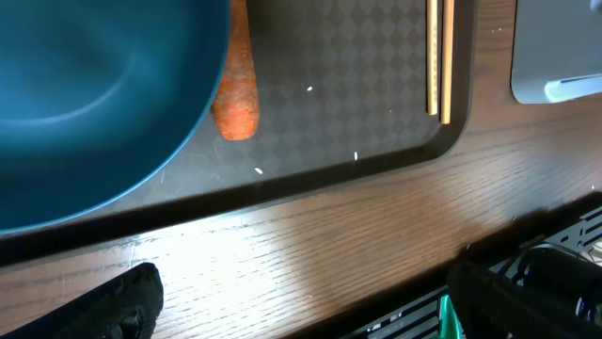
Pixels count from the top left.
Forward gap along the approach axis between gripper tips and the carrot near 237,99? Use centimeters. Approx. 10.5 centimeters.
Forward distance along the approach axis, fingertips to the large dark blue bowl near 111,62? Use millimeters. 107 millimeters forward.
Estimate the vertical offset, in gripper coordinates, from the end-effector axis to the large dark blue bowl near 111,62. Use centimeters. 5.2 centimeters up.
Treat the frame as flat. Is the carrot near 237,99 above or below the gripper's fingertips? Above.
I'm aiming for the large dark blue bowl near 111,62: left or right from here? left
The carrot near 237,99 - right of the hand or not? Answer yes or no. no
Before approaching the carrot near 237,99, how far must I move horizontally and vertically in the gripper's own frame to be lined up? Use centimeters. 3.7 centimeters left / 3.2 centimeters up.
